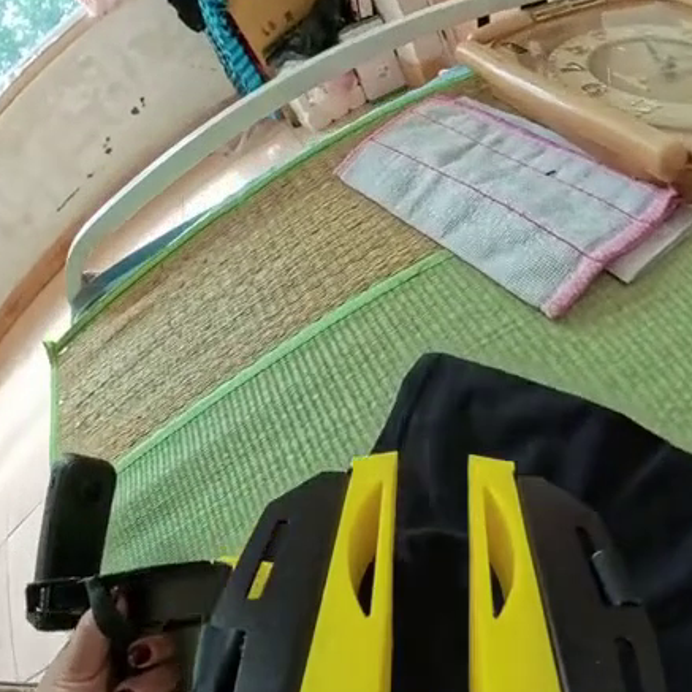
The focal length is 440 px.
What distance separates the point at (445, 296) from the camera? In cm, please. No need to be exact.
Around 43 centimeters
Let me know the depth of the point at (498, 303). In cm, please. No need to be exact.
Around 40 centimeters
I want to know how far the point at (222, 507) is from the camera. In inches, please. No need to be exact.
Around 16 inches
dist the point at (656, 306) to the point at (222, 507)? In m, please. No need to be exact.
Around 0.45 meters
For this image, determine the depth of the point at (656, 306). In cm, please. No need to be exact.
Around 33 centimeters
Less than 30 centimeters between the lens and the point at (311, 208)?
No
